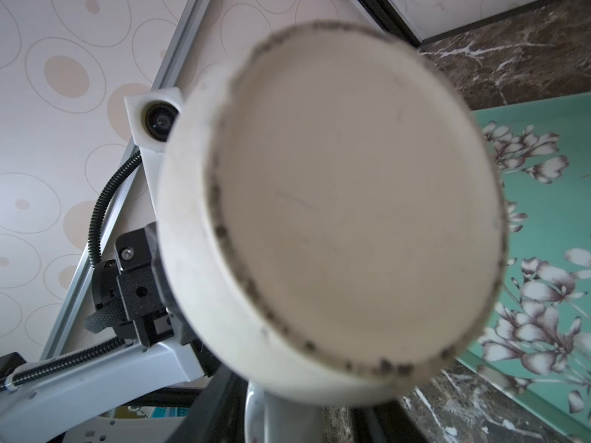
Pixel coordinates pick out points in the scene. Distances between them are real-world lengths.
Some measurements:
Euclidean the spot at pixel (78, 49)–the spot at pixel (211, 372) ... 51.2 centimeters
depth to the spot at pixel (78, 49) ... 40.6 centimeters
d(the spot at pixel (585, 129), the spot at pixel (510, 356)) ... 24.4 centimeters
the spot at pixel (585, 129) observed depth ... 26.6 centimeters
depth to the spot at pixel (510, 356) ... 25.5 centimeters
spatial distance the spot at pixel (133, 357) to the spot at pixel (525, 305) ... 39.7 centimeters
